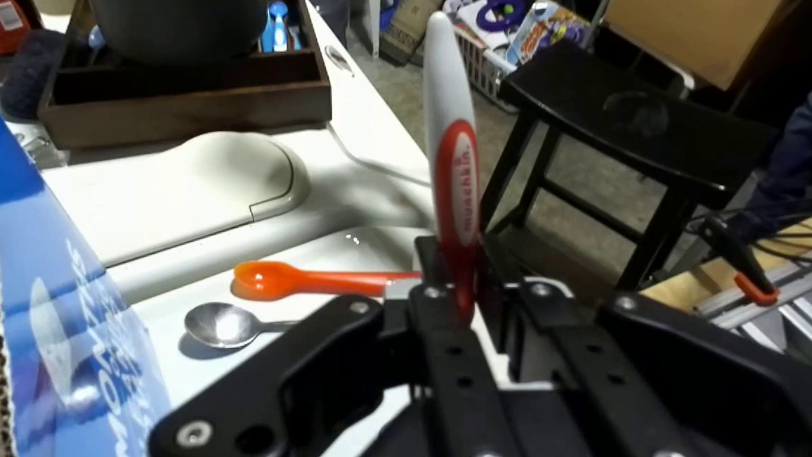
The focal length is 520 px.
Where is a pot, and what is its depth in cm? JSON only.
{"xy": [173, 15], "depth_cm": 50.6}
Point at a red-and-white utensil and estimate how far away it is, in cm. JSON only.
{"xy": [455, 168], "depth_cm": 14.8}
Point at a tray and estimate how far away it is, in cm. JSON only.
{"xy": [193, 116], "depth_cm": 55.0}
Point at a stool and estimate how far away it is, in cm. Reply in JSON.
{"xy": [643, 119], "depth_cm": 101.2}
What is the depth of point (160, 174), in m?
0.514
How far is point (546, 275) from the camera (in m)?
1.577
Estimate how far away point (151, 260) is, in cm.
45.9
